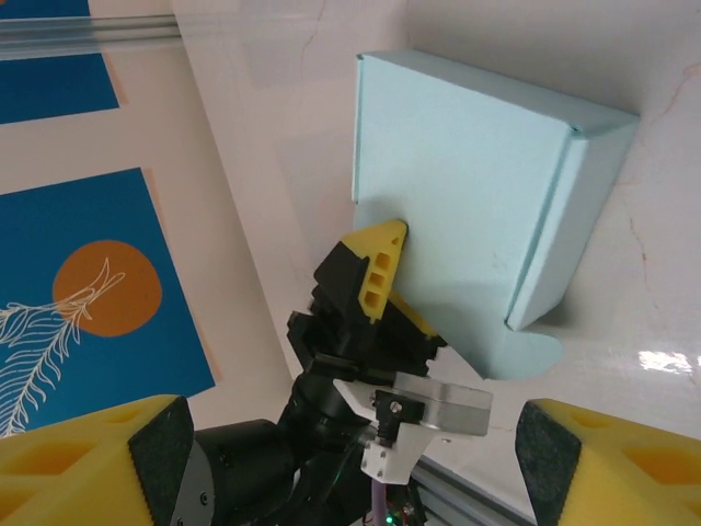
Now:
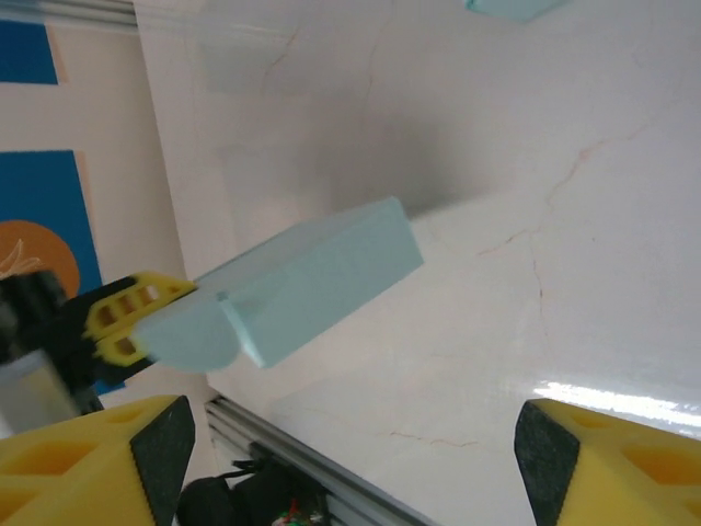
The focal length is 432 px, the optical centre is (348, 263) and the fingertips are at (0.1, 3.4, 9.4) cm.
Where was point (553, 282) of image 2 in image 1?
[660, 246]
